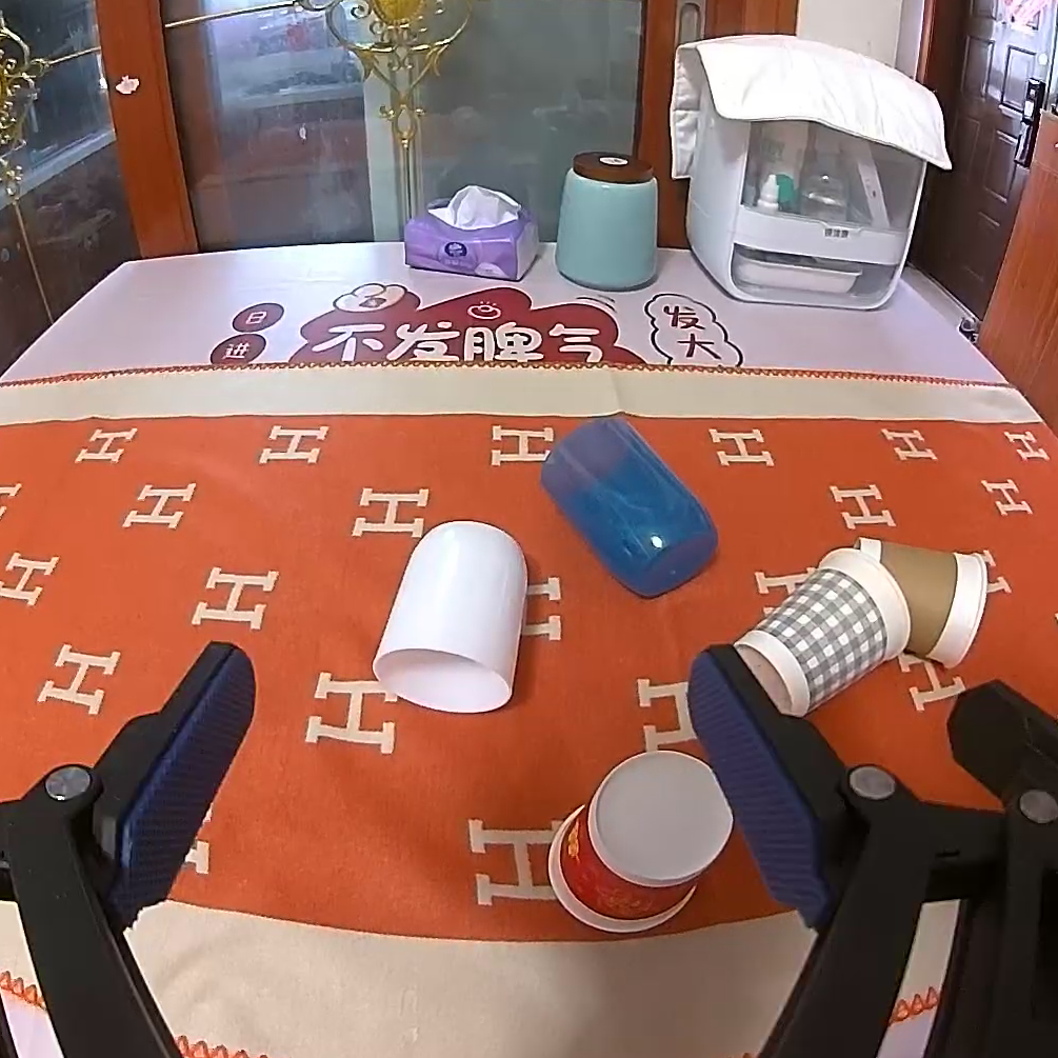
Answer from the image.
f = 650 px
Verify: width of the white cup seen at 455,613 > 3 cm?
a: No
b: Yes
b
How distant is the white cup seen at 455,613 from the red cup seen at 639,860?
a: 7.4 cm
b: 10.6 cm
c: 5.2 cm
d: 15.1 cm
d
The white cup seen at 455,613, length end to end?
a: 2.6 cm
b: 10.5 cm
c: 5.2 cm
b
